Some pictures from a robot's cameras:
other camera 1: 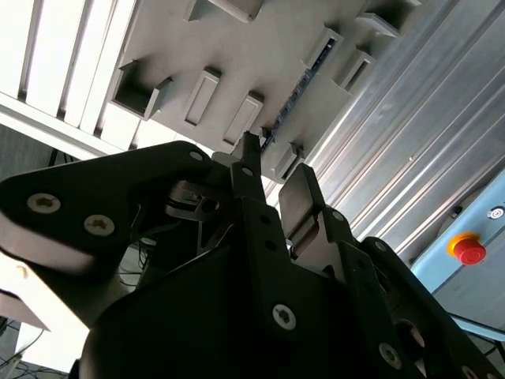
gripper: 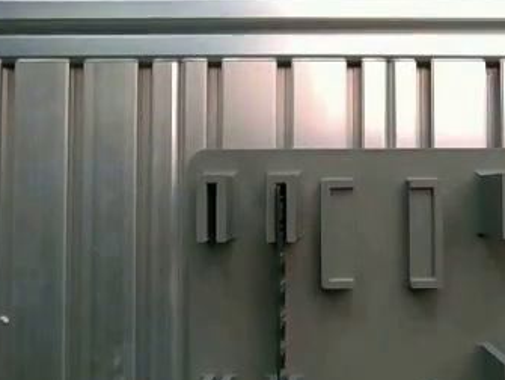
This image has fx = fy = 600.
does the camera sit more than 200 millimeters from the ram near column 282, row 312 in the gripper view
Yes.
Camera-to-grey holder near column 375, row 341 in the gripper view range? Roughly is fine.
Approximately 327 millimeters.
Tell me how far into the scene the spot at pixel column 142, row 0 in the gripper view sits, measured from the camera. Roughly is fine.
Approximately 345 millimeters.
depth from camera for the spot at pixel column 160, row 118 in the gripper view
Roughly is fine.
Approximately 345 millimeters.
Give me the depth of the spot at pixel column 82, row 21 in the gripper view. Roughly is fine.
Approximately 349 millimeters.
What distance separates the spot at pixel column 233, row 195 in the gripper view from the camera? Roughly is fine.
Approximately 334 millimeters.
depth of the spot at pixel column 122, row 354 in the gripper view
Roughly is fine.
Approximately 347 millimeters.
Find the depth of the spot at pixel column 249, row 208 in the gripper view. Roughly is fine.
Approximately 333 millimeters.
